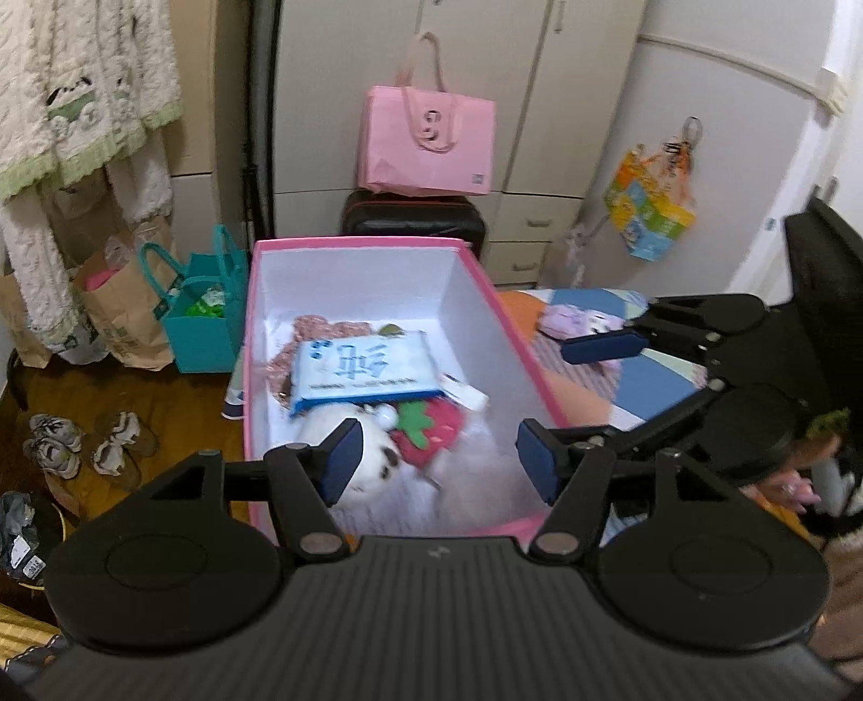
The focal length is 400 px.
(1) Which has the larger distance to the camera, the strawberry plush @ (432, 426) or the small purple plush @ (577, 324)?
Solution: Probably the small purple plush.
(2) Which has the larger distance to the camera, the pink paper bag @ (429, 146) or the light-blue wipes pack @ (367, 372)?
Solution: Probably the pink paper bag.
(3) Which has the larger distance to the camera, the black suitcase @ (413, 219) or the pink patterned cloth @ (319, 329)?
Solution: Probably the black suitcase.
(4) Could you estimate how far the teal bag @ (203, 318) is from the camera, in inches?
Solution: Estimated at 31.4 inches.
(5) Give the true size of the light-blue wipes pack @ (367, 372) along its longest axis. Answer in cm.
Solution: Somewhere around 12.2 centimeters.
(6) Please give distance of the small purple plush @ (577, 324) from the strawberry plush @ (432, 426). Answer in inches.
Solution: Just about 9.6 inches.
